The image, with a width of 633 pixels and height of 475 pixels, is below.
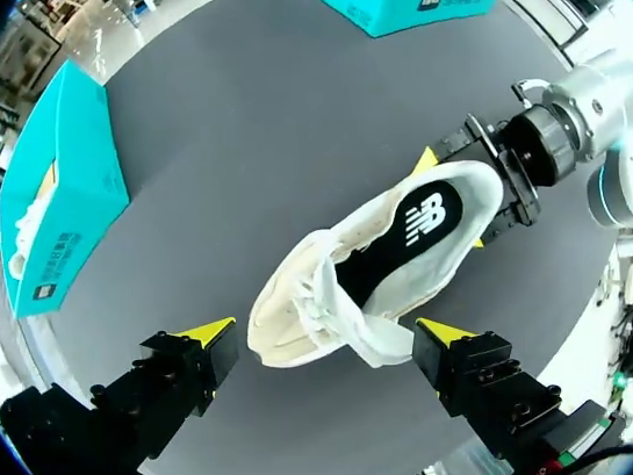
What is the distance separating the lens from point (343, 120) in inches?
10.83

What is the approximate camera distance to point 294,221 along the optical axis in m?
0.28

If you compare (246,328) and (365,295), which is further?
(246,328)

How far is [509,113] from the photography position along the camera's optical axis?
26.9 centimetres

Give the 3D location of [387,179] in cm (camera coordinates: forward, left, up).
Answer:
(27.3, -8.2, 6.8)

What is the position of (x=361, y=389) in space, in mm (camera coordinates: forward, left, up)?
(270, -56, -197)

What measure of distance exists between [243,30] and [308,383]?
53.3 centimetres

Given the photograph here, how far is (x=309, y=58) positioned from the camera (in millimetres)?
278

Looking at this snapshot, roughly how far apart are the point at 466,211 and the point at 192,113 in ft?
1.20

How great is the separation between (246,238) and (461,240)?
228 mm

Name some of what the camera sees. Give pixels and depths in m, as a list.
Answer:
- insole (415,235): 0.233 m

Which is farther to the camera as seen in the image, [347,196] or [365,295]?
[347,196]

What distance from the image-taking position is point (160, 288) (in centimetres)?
27.8

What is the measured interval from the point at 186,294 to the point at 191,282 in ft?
0.06

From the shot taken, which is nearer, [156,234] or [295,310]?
[295,310]

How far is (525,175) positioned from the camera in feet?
0.56

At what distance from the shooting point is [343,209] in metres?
0.27

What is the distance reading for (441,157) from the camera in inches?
8.42
